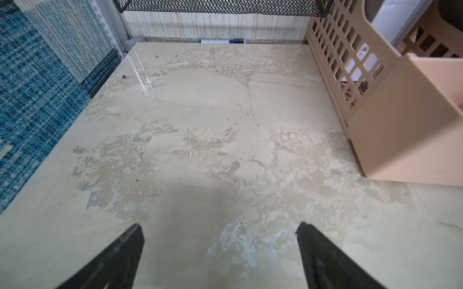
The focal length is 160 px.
[request] Find the left/right offset of the file organizer @ column 400, row 125 relative to the tips of the gripper. Measure in centimetres. Round it. Answer in JSON. Use signs: + is right.
[reply] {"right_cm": 15}
[request] Could you work out the full three-part move from my fingertips to the pen @ column 222, row 41? Measure in centimetres. Round it. Answer in JSON. Count right and up and forward as positive.
[reply] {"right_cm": -1, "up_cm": 11, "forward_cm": 37}
[request] Teleop check: in the wrist view, should I jog up or down to line up with the file organizer @ column 400, row 125, and how far? Measure in centimetres. Round it. Answer in JSON. Positive means up.
[reply] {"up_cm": 4}
[request] Robot, how far forward along the tool axis is the file organizer @ column 400, row 125 from your fingertips? Measure in centimetres. Round it. Answer in JSON.
[reply] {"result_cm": 7}
